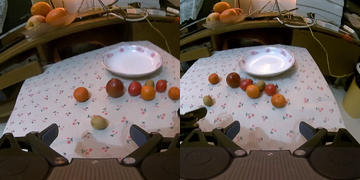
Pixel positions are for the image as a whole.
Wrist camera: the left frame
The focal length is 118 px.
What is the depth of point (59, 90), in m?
0.33
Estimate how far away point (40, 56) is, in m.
0.42
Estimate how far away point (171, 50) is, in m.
0.51
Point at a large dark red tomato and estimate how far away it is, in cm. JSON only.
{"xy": [115, 88], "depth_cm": 25.0}
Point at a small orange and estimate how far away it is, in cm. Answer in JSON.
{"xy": [80, 94], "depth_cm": 26.5}
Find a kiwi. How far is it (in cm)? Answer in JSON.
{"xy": [149, 83], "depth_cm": 24.9}
